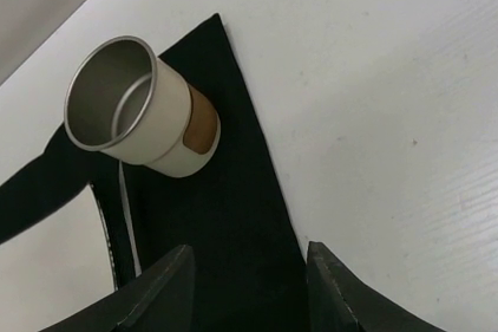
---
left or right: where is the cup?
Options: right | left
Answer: left
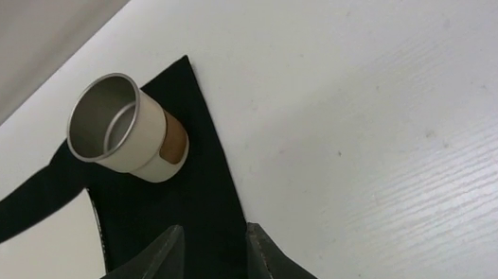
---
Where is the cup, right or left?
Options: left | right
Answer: left
